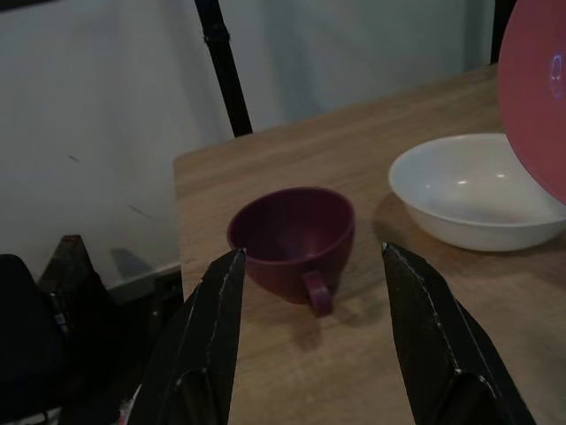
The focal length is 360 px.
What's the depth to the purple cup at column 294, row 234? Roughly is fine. Estimated at 0.31 metres.
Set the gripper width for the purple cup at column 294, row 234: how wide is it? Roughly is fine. Approximately 0.10 metres.
